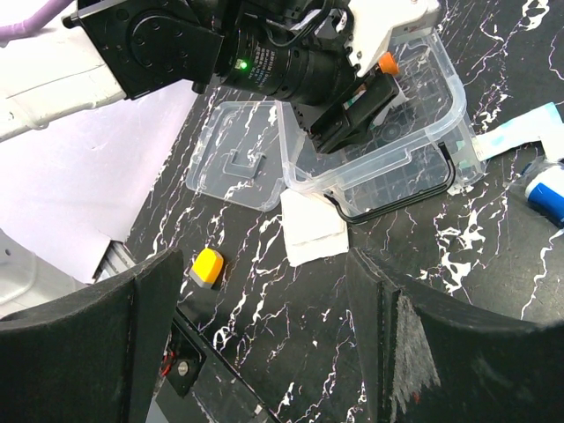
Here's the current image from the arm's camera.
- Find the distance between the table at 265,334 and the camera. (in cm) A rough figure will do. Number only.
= 44
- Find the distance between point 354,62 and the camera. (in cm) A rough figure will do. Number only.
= 28
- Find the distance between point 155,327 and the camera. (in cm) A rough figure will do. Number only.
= 11
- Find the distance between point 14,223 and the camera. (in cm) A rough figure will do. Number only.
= 63
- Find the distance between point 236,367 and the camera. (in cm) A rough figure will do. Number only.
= 45
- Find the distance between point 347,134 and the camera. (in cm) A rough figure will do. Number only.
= 33
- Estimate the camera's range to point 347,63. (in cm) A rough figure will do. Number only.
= 29
